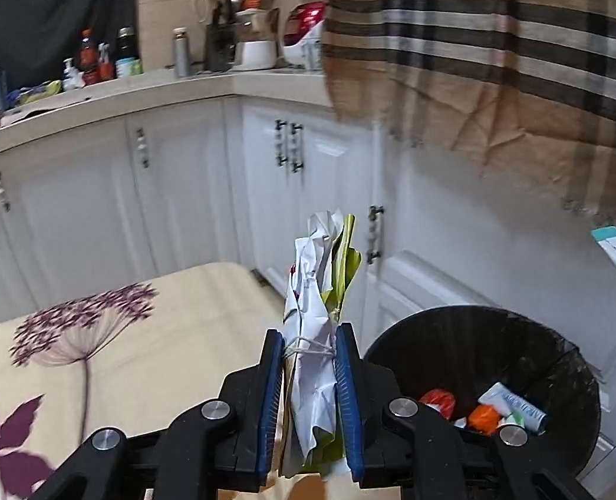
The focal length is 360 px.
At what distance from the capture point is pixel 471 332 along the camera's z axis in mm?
423

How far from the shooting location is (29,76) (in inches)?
40.13

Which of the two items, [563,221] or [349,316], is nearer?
[563,221]

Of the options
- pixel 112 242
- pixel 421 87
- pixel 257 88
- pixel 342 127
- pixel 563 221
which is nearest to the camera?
pixel 563 221

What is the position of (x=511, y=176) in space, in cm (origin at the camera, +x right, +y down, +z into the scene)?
(22.4, -8.1, 34.7)

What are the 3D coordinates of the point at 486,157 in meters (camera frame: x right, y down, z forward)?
(0.199, -0.103, 0.360)

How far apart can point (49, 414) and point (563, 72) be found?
54.6 centimetres

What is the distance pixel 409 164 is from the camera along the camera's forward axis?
1.820ft

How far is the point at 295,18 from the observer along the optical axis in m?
0.947

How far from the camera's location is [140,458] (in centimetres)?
6.2

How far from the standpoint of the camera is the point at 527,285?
1.392 ft

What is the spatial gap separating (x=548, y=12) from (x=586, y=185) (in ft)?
0.593

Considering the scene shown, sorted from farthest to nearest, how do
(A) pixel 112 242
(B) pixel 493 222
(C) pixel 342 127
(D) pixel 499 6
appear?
(A) pixel 112 242
(C) pixel 342 127
(B) pixel 493 222
(D) pixel 499 6

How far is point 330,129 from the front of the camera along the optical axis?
70.5cm

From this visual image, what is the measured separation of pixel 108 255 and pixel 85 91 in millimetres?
743

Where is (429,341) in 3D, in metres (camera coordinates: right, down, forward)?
(0.151, 0.113, 0.421)

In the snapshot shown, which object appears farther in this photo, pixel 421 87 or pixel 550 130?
pixel 421 87

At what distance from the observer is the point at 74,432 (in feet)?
0.649

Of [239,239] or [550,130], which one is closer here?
[550,130]

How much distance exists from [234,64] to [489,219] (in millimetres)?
1063

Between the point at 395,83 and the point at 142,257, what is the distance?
93.5cm

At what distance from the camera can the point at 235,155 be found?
3.603 ft

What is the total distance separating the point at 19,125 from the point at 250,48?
31.09 inches
